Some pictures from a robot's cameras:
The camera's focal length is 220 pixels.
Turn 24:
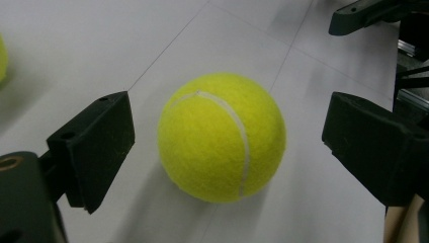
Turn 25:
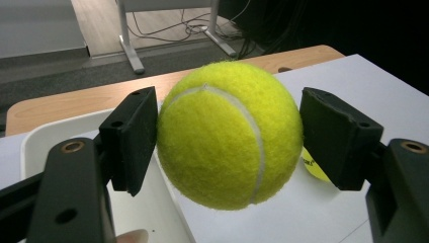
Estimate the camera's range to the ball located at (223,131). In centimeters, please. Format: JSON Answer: {"estimate_cm": 8.3}
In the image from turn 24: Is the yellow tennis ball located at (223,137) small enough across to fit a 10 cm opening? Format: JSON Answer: {"estimate": true}
